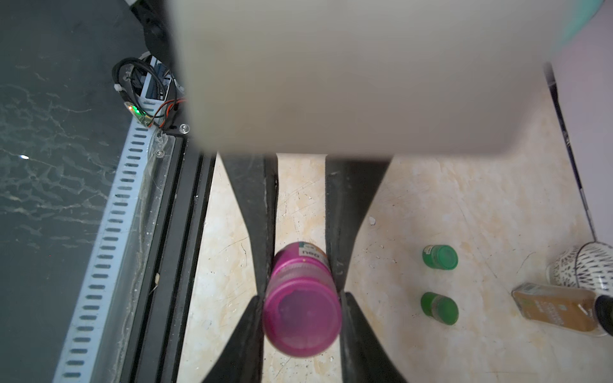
Before grasping the green jar at (439, 256), does the gripper need to go left? Yes or no? No.
In the approach direction, what's the distance between the fingertips and the green jar at (439, 256)? In centimeters, please. Roughly 17.7cm.
